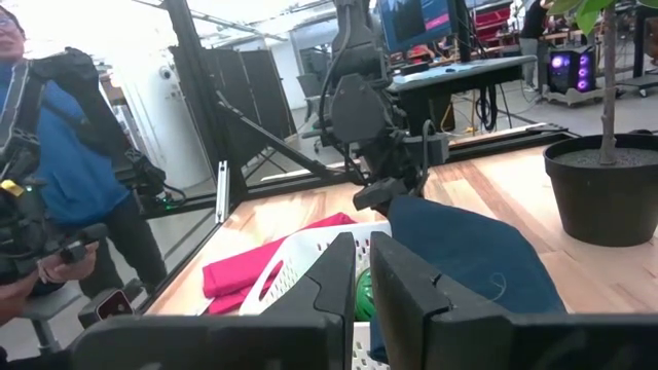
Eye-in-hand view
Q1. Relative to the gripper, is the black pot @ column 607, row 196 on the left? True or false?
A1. false

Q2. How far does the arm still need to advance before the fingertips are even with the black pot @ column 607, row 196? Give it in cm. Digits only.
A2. 22.1

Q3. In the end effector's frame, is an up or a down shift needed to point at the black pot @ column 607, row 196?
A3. down

